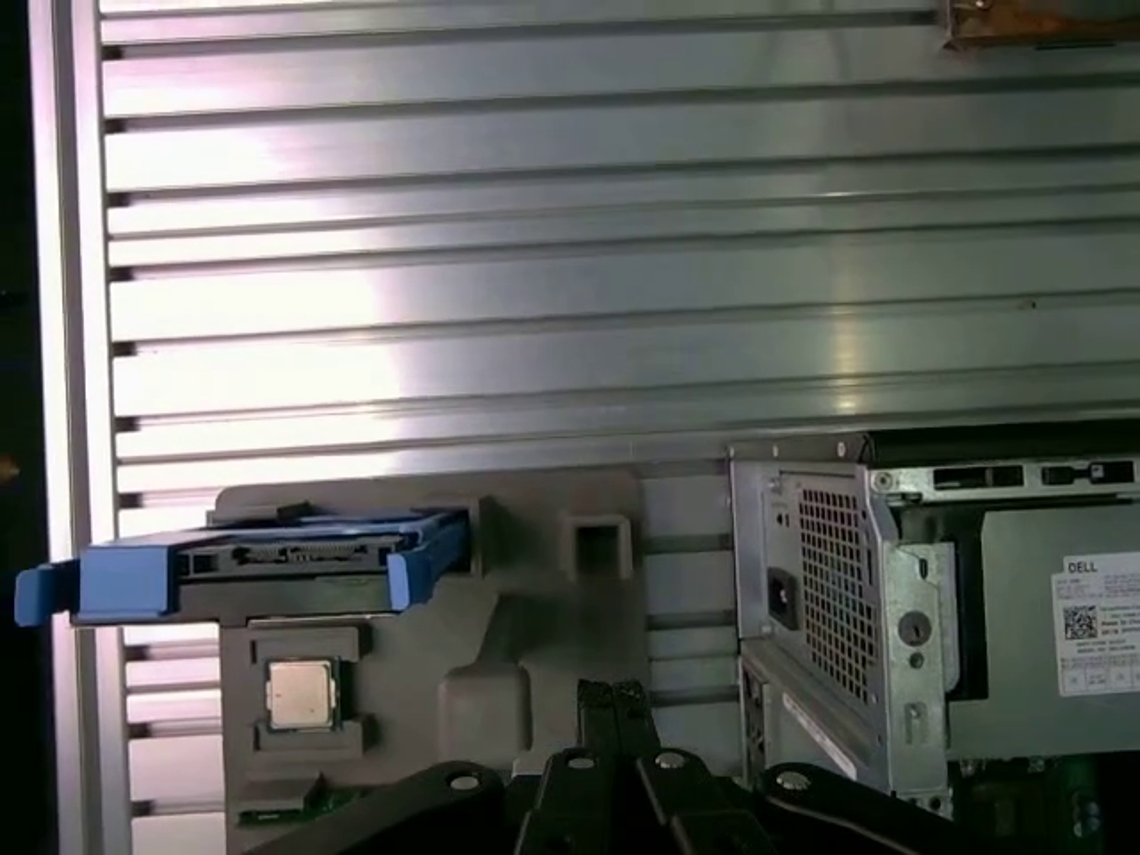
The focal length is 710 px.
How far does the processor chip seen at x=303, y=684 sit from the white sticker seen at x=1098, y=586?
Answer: 12.9 inches
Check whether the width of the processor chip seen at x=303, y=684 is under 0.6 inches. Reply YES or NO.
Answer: NO
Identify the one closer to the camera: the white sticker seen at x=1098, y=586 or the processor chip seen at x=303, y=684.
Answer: The white sticker
